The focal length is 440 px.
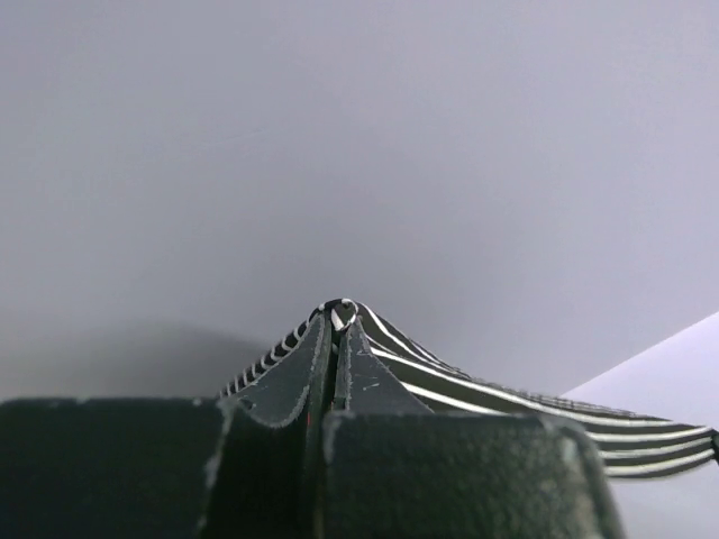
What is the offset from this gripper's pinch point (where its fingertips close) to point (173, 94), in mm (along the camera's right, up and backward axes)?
(-69, 90, -27)

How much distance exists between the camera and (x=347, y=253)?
289mm

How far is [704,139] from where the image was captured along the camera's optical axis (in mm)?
328

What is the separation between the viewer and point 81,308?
252 millimetres

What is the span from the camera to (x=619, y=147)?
0.979ft

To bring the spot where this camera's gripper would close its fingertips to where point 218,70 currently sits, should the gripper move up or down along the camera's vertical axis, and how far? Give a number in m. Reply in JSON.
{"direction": "up", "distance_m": 0.099}

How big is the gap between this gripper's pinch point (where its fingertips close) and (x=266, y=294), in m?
0.157

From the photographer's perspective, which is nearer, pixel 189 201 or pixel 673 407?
pixel 189 201

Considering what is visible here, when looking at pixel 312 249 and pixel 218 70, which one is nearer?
pixel 218 70

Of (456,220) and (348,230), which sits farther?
(456,220)

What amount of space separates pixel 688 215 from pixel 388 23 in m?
0.376

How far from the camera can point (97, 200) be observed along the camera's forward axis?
0.202m

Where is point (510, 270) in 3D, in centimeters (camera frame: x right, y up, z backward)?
(13.1, 0.2, -37.5)

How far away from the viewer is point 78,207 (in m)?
0.202

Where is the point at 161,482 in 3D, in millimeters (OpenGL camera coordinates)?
(-14, -15, -30)

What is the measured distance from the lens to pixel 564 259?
39.4 centimetres

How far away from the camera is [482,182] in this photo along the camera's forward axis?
27.8 centimetres

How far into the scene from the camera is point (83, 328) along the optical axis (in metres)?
0.266

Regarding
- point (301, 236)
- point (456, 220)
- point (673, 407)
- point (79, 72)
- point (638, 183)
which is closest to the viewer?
point (79, 72)

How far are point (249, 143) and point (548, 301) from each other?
362 mm

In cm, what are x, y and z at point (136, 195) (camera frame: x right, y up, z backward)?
(-10.5, 3.6, -20.6)

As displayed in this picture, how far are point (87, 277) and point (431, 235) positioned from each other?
21.0 cm

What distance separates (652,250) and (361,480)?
1.674 feet

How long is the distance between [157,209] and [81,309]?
88mm

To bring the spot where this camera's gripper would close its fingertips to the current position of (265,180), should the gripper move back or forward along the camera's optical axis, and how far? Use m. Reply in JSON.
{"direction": "forward", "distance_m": 0.074}

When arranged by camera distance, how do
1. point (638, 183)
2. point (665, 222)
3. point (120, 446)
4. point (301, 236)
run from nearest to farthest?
point (120, 446) → point (301, 236) → point (638, 183) → point (665, 222)

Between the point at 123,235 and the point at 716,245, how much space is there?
1.908ft
